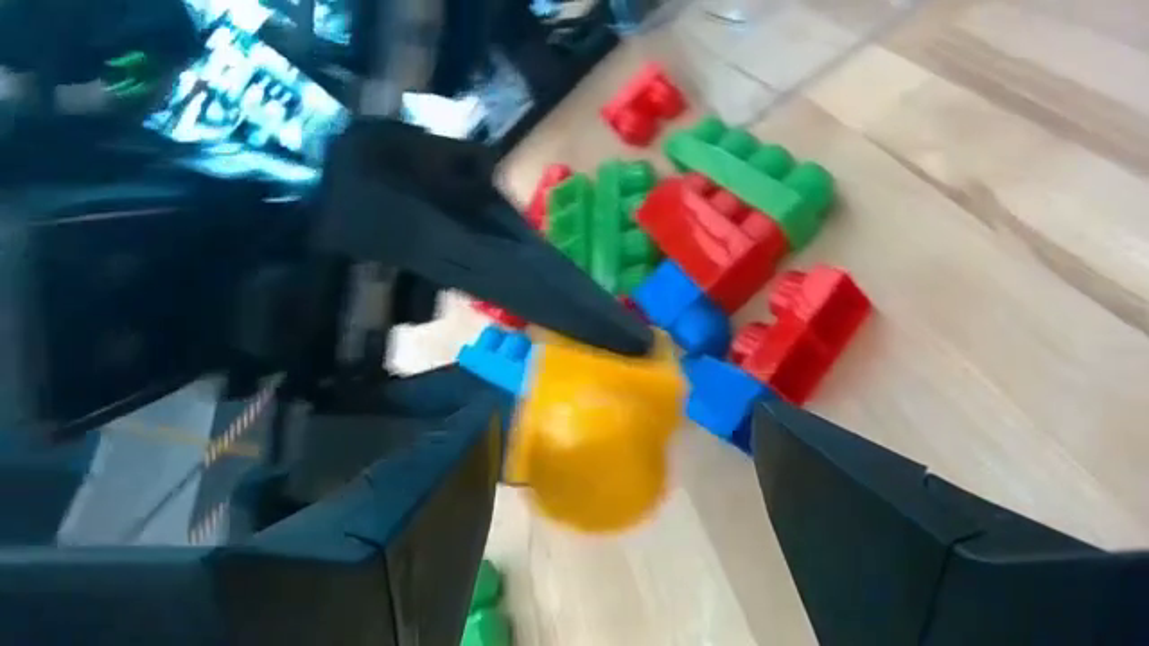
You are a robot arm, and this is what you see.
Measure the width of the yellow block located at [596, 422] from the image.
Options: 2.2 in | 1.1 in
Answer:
1.1 in
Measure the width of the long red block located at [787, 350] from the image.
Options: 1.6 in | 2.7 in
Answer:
1.6 in
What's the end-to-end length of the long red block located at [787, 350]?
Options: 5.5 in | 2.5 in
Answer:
2.5 in
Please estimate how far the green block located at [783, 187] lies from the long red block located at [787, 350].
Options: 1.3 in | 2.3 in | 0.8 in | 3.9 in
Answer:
3.9 in
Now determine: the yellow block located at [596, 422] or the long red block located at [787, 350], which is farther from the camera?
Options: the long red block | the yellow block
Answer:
the long red block
